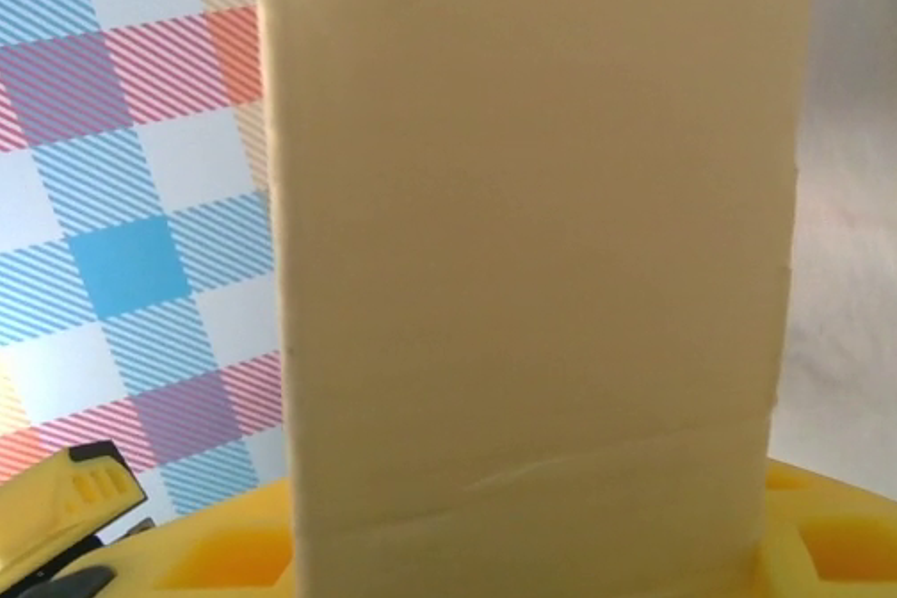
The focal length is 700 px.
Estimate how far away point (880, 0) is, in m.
0.16
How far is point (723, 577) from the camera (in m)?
0.07
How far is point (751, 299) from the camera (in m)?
0.06
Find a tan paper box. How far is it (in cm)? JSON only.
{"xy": [534, 104], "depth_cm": 5.2}
